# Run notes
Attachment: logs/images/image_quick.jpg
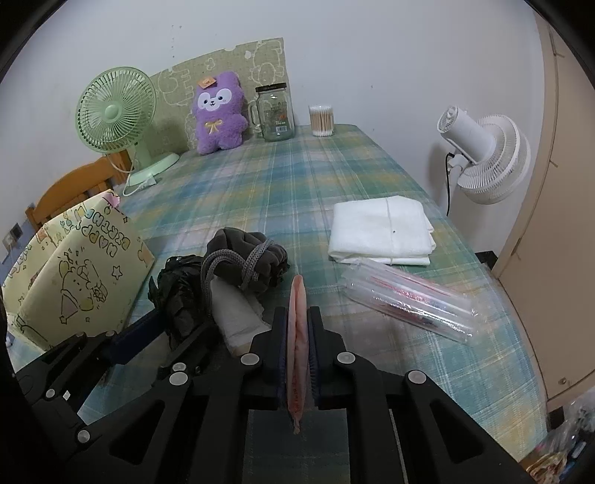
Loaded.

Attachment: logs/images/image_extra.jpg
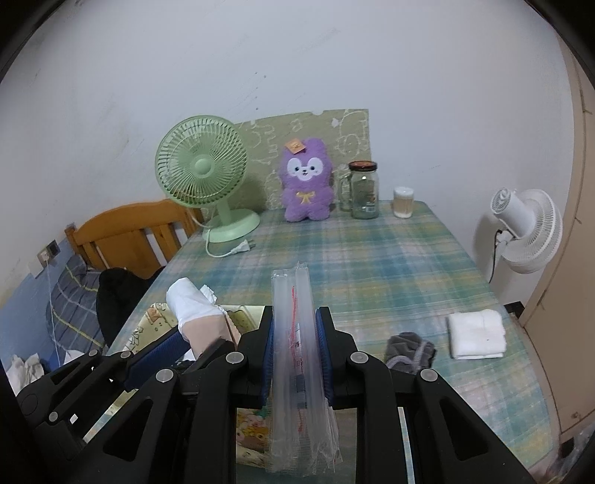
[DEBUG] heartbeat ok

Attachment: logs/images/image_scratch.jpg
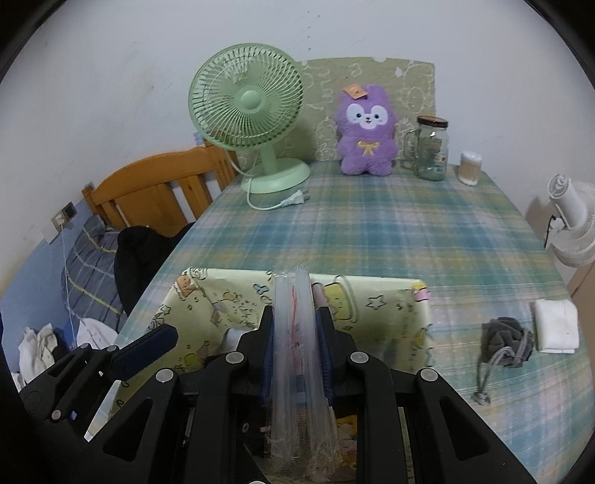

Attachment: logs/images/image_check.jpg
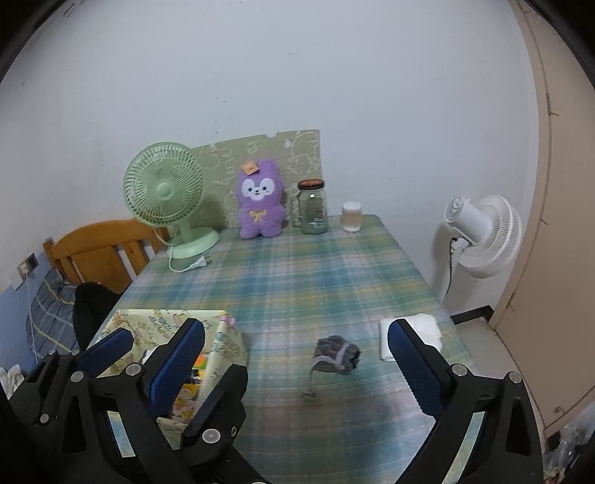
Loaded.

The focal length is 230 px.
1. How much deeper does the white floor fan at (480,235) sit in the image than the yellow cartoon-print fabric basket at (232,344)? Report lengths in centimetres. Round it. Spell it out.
twenty-nine centimetres
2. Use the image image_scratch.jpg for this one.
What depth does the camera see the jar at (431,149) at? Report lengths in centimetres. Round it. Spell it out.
forty centimetres
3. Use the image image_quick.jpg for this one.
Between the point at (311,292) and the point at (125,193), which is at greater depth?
the point at (125,193)
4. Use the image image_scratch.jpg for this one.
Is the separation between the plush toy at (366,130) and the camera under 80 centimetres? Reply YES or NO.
YES
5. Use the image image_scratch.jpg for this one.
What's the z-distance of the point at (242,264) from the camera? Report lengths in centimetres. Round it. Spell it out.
thirty-four centimetres
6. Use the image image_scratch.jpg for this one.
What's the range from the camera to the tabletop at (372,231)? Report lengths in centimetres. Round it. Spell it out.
thirty-four centimetres
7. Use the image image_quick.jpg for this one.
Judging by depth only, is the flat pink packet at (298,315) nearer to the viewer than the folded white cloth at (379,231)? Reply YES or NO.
YES
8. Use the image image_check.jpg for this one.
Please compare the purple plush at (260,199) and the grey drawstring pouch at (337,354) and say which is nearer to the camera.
the grey drawstring pouch
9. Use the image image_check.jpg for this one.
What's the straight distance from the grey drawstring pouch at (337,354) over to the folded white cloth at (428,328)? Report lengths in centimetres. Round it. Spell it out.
fourteen centimetres
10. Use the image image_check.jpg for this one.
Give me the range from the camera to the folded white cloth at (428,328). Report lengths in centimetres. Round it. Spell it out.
twenty-eight centimetres
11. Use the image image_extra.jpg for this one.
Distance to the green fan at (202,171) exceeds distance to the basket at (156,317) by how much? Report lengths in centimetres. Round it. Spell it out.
nineteen centimetres
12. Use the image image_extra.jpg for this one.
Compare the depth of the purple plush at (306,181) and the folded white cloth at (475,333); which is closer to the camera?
the folded white cloth
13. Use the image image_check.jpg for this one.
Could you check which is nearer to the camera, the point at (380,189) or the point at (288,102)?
the point at (288,102)
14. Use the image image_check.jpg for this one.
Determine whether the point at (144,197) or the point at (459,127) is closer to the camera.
the point at (144,197)
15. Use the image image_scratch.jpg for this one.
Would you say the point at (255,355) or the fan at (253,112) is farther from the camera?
the fan at (253,112)
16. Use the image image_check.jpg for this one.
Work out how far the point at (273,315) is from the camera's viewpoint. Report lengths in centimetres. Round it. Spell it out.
thirty-nine centimetres
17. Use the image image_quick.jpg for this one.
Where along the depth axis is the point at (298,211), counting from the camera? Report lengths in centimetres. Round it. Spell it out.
twenty-six centimetres
